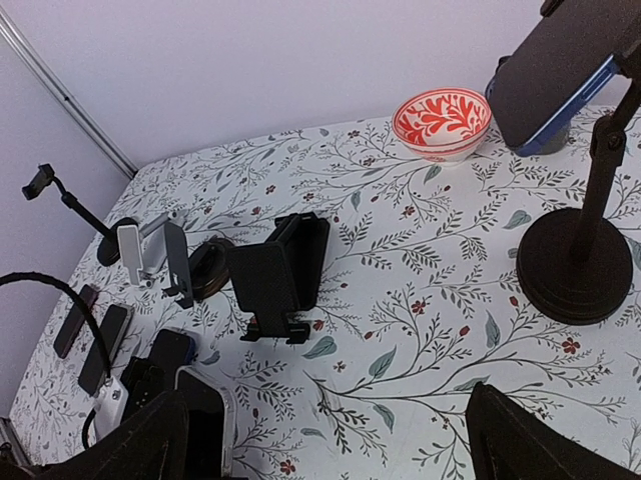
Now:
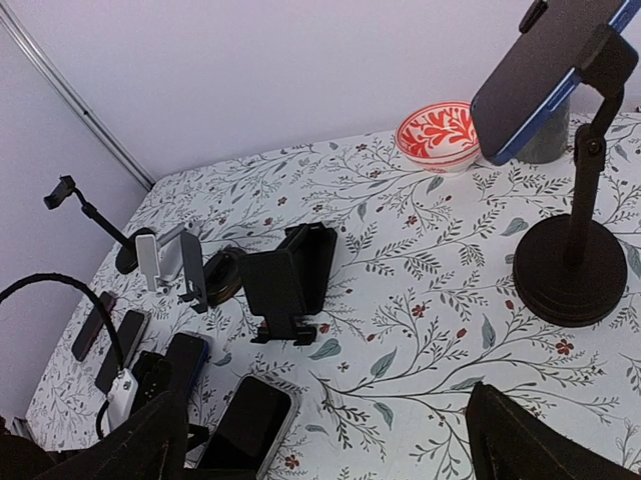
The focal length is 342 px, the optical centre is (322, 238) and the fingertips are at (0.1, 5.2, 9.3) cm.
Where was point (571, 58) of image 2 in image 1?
[607, 45]
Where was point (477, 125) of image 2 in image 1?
[493, 113]
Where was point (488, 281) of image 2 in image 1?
[491, 276]
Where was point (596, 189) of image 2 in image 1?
[610, 184]
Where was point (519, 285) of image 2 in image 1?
[523, 281]
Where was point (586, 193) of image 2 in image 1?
[600, 188]
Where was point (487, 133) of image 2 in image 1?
[508, 122]
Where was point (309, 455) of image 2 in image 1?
[306, 460]
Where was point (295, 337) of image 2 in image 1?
[288, 335]
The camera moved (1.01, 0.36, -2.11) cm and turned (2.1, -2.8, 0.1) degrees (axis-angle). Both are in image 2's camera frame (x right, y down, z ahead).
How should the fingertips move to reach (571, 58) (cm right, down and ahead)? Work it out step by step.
In image 1: (607, 45)
Lens distortion: too large to triangulate
Depth ≈ 10.2 cm
Right of the camera ≈ 10.4 cm
Down from the camera ≈ -7.5 cm
Offset = (right, down, depth) - fingertips = (10.4, -7.5, 10.2) - (0.1, 5.2, 9.3) = (10.3, -12.7, 0.9) cm
Between the fingers? no
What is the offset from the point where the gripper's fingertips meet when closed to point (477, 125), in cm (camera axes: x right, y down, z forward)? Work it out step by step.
In image 1: (493, 113)
Lens distortion: too large to triangulate
Depth ≈ 16.8 cm
Right of the camera ≈ 8.5 cm
Down from the camera ≈ -6.2 cm
Offset = (right, down, depth) - fingertips = (8.5, -6.2, 16.8) - (0.1, 5.2, 9.3) = (8.4, -11.4, 7.5) cm
Between the fingers? no
